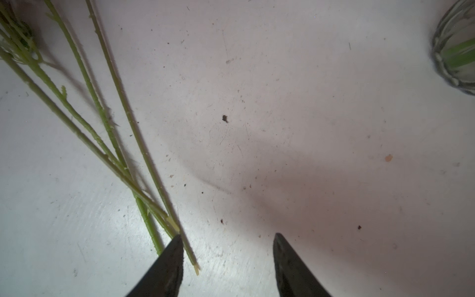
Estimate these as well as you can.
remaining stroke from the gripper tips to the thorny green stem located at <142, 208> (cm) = 5.9
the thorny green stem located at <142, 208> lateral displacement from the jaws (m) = left: 0.087
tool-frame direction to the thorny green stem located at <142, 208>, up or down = down
